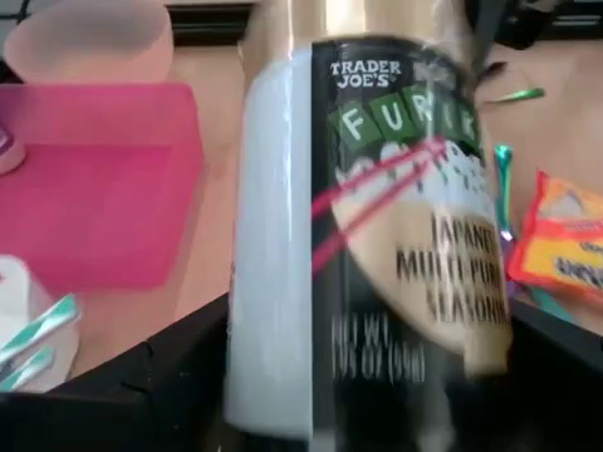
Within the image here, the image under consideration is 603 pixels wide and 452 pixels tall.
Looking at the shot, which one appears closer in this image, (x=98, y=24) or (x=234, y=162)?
(x=234, y=162)

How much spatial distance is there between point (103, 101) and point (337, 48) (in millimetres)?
380

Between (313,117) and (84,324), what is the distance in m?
0.310

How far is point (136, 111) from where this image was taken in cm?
40.0

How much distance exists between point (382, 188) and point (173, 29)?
557 mm

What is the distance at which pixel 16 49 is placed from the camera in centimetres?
43.6

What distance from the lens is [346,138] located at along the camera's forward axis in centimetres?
7.3

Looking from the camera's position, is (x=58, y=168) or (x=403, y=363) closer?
(x=403, y=363)

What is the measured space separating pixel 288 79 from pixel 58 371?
0.289 m

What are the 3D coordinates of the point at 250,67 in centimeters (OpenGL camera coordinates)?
(-1.1, 3.6, -9.2)

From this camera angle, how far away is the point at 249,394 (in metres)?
0.069

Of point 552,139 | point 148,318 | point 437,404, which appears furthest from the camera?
point 552,139

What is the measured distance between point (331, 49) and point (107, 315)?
1.004ft

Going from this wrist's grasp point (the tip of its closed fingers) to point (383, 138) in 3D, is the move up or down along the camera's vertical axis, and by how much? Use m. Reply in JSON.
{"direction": "up", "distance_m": 0.036}

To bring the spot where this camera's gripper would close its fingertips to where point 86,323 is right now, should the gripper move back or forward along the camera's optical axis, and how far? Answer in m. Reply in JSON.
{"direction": "forward", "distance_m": 0.209}

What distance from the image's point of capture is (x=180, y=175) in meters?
0.344

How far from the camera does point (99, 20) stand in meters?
0.489

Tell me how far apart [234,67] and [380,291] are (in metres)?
0.492

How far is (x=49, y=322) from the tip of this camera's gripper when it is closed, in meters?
0.206

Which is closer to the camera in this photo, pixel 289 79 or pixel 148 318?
pixel 289 79

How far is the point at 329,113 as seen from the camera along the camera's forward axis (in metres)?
0.075

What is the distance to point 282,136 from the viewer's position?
0.256 ft

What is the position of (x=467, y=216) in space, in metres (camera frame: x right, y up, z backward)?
(0.030, 0.002, -0.073)

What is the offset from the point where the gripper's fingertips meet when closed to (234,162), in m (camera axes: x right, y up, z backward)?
(-0.081, 0.083, -0.300)

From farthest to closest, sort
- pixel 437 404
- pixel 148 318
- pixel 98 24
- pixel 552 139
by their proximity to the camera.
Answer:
pixel 98 24, pixel 552 139, pixel 148 318, pixel 437 404

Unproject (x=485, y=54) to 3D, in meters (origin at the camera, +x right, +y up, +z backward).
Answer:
(0.078, 0.073, -0.170)

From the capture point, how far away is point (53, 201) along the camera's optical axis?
1.291 ft
